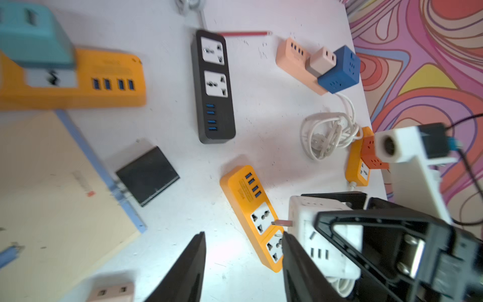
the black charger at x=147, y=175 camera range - 0.194 m
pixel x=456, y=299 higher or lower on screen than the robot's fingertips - lower
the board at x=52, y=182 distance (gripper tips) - 0.210 m
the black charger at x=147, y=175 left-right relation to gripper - left
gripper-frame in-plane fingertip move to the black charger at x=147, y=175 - 0.109 m left, 0.025 m down
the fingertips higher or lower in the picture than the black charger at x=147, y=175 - lower
